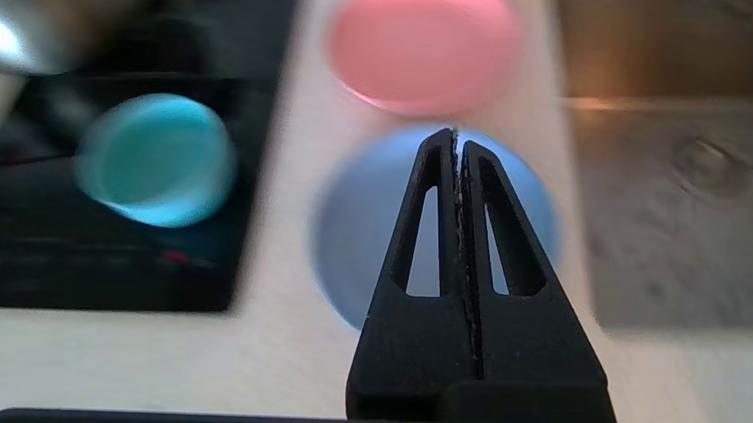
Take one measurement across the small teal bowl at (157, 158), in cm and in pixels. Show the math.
Actual size: about 12.0 cm
Edge pixels: (137, 220), (179, 95)
Size in the image = sqrt((179 - 137)^2 + (220 - 95)^2) = 132 px
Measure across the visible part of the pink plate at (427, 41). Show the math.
Actual size: about 20.1 cm
Edge pixels: (330, 41), (519, 41)
Size in the image = 519 - 330 = 189 px
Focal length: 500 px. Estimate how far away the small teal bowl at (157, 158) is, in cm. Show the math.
Depth = focal length * actual size / size in the image = 500 * 12.0 / 132 = 45.5 cm
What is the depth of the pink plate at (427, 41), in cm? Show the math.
Depth = focal length * actual size / size in the image = 500 * 20.1 / 189 = 53.2 cm
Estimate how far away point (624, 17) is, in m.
0.572
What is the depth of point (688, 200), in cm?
47.2
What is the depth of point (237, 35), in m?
0.581
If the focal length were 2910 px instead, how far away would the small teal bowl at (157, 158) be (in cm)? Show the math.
Depth = focal length * actual size / size in the image = 2910 * 12.0 / 132 = 264.5 cm
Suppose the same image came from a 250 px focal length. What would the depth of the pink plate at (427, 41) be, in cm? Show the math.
Depth = focal length * actual size / size in the image = 250 * 20.1 / 189 = 26.6 cm
